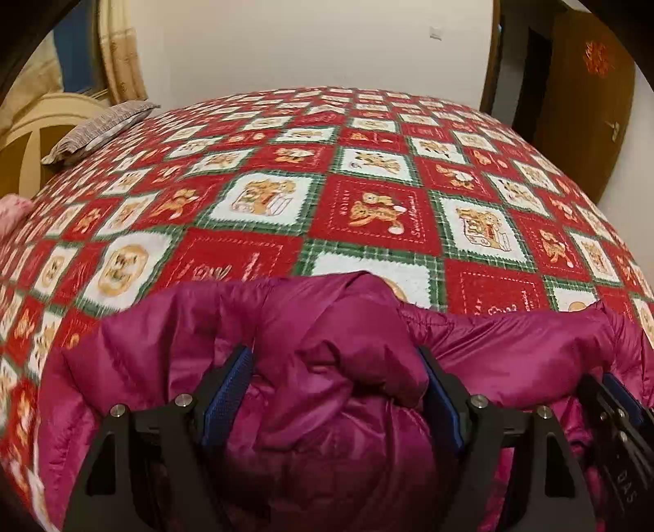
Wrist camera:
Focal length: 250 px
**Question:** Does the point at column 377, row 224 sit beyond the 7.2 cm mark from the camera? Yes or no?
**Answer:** yes

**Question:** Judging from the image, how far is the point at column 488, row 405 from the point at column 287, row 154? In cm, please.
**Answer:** ~27.9 cm

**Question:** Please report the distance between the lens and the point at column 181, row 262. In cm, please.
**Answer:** 14.7 cm from the camera.

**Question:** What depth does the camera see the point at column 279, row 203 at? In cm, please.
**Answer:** 18.6 cm or so.

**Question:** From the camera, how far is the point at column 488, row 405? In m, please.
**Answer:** Estimated at 0.064 m.

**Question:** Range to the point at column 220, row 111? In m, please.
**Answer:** I'd say 0.483 m.

